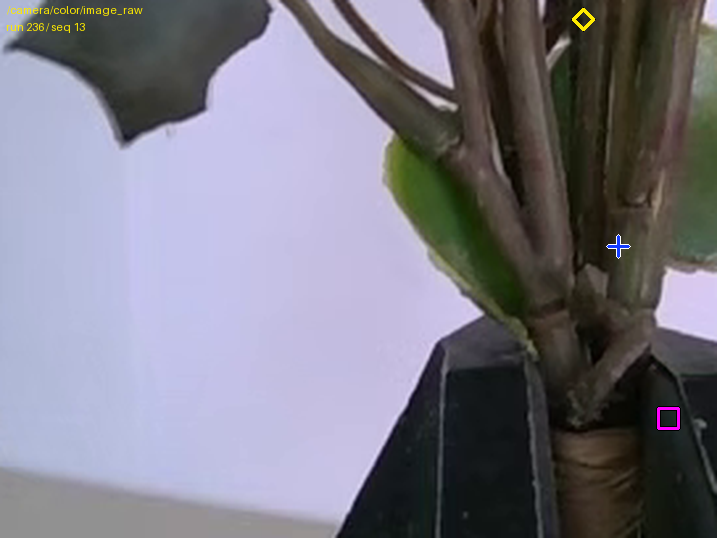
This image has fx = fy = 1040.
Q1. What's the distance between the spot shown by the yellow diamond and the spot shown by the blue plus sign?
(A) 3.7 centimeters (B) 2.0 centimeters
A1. B

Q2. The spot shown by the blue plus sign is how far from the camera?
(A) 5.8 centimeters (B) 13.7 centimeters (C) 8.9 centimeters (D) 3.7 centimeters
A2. C

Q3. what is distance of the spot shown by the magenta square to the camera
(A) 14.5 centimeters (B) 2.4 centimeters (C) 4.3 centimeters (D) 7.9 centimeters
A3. D

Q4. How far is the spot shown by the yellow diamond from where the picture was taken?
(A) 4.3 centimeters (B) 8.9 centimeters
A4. B

